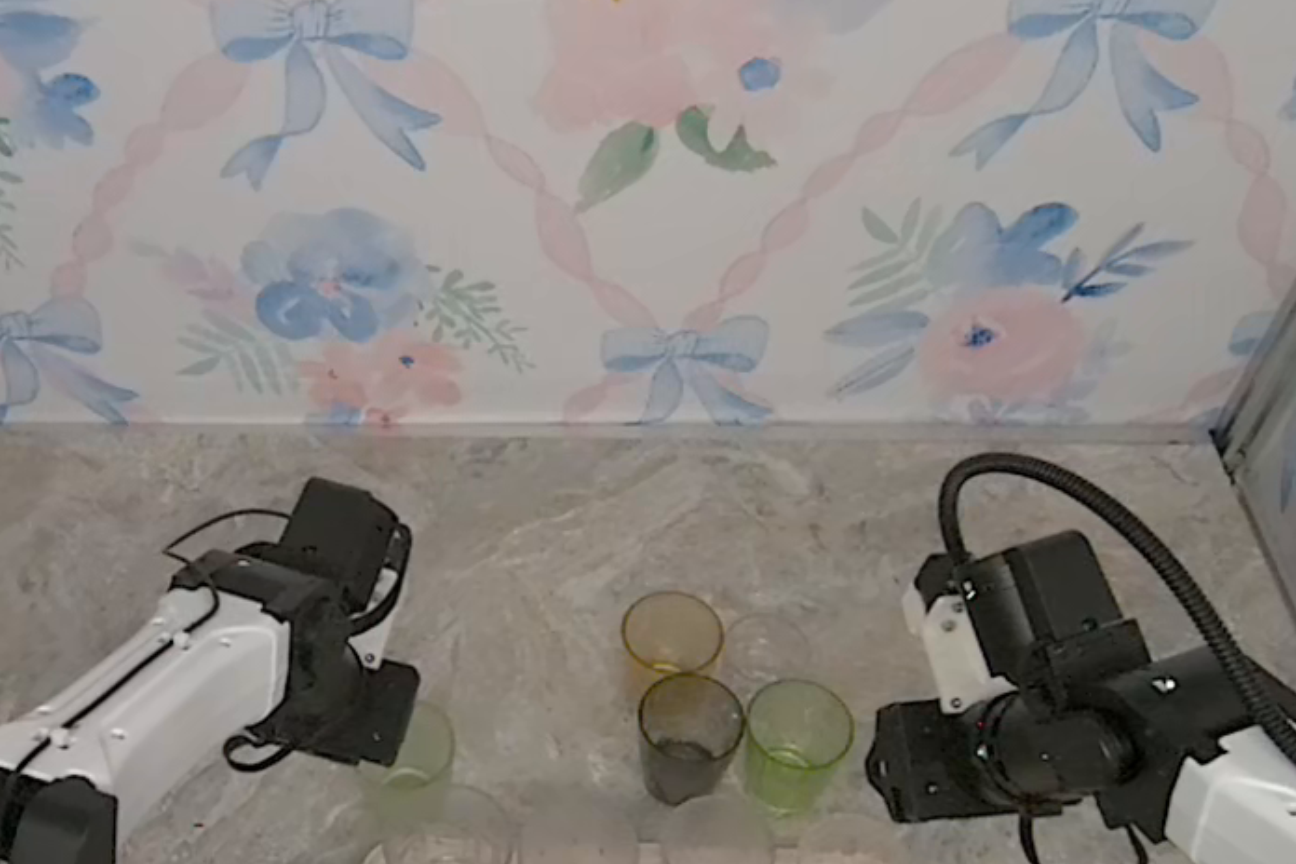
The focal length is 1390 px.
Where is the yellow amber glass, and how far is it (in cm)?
(671, 632), 102.5 cm
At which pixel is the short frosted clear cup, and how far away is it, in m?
(717, 859), 0.971 m
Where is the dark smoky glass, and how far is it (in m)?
(691, 723), 1.008 m
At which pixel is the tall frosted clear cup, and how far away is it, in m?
(580, 846), 0.936 m
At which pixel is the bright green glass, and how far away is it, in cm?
(788, 734), 104.4 cm
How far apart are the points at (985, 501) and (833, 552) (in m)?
0.152
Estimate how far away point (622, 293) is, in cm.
118.0
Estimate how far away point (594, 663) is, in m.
1.090
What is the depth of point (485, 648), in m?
1.099
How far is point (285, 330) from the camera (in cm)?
120.5
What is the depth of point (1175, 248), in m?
1.145
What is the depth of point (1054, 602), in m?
0.661
